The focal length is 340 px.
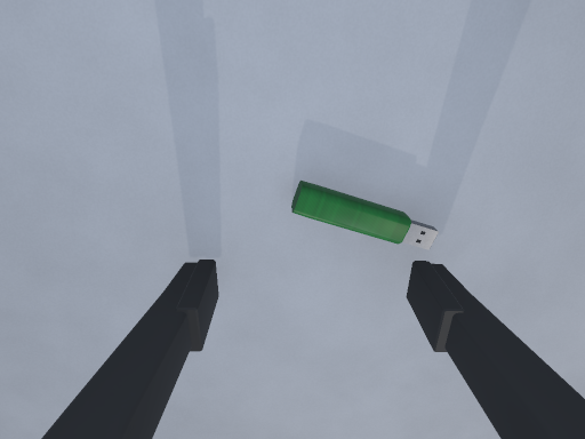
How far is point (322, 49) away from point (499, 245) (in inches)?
4.06

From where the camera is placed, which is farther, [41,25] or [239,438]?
[239,438]

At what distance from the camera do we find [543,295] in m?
0.15

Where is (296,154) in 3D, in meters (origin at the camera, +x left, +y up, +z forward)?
(-0.001, 0.023, 0.119)

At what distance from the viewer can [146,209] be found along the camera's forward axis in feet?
0.41

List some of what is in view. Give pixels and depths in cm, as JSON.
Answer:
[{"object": "plug", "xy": [360, 216], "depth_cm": 11.9}]

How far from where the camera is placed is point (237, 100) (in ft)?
0.36

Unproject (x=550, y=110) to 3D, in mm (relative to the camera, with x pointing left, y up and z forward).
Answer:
(-89, 38, 117)

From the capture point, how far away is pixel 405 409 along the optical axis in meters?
0.17

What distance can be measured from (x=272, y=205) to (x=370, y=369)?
0.10 meters

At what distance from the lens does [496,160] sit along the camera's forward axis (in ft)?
0.41

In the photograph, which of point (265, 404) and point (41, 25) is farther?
point (265, 404)

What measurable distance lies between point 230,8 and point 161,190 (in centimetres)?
6.3

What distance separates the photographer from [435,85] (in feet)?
0.37

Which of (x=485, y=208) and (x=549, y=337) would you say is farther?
(x=549, y=337)

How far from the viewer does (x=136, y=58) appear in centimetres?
10.5

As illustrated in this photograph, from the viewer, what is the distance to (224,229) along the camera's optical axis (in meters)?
0.13

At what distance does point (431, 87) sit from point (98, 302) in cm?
15.0
